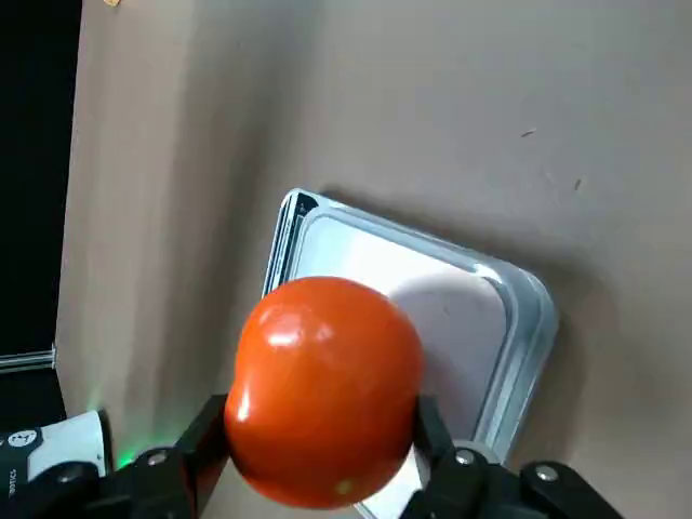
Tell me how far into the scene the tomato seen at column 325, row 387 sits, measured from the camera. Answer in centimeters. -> ~12 centimeters.
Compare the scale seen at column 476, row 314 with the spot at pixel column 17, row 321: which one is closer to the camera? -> The scale seen at column 476, row 314.
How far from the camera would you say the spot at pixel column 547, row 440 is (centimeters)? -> ~18 centimeters.
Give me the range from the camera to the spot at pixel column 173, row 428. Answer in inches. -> ~20 inches.
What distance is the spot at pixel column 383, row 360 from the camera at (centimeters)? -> ~13 centimeters.
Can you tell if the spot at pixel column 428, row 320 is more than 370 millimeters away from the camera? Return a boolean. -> False
